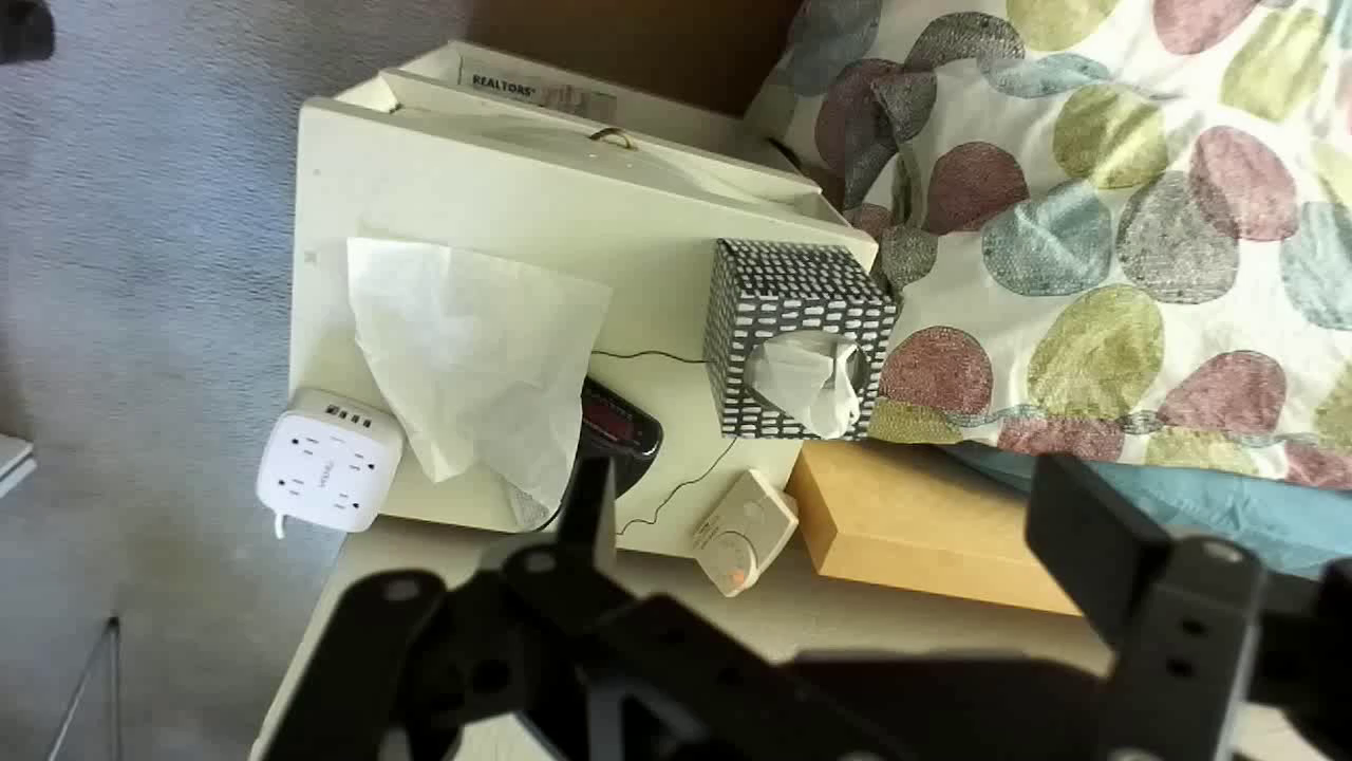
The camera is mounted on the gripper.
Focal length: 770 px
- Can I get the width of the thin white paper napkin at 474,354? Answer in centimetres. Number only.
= 18.4
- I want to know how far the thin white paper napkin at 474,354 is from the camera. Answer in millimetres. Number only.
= 651
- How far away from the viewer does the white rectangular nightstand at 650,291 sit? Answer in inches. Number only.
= 25.5
